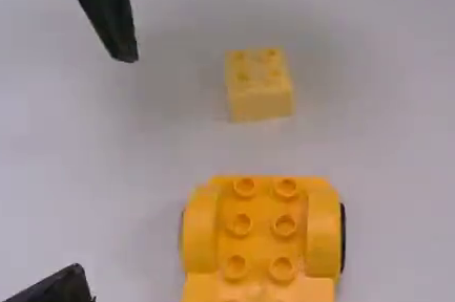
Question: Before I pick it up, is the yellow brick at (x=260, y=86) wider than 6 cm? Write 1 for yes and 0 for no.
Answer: 0

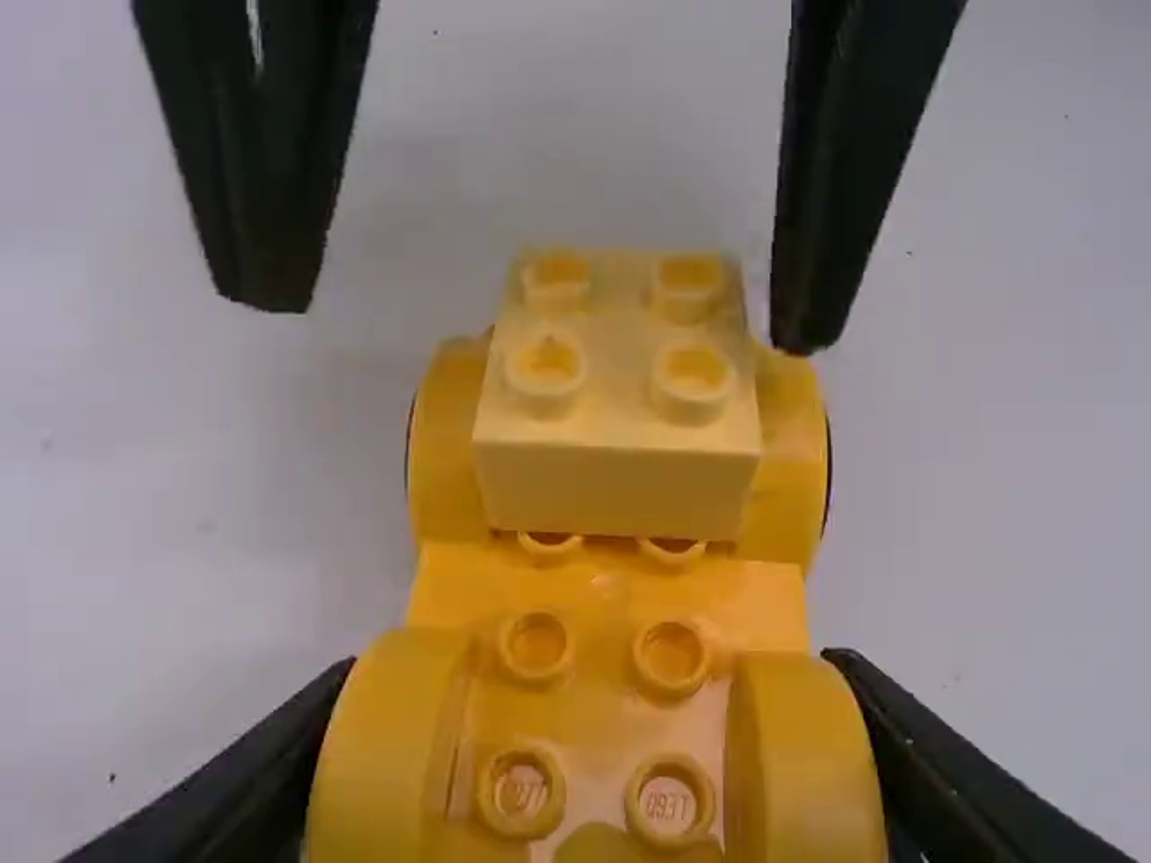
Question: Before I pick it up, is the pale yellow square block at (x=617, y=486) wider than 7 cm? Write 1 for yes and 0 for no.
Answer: 0

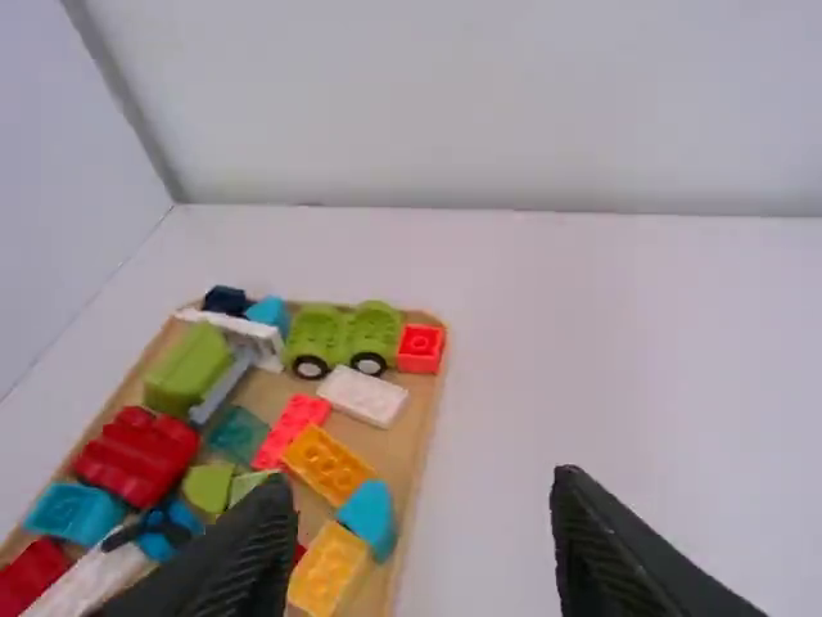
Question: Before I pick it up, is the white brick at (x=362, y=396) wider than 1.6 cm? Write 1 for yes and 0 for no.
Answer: 1

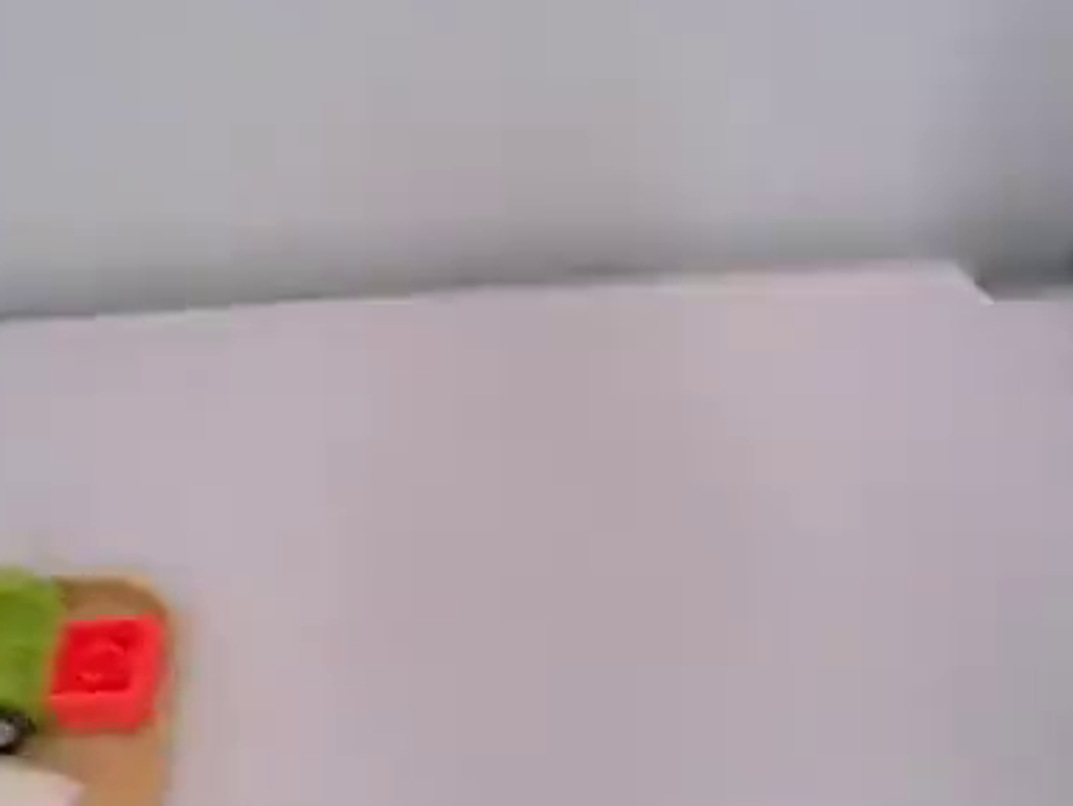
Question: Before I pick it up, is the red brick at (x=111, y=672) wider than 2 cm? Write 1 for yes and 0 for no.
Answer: 1

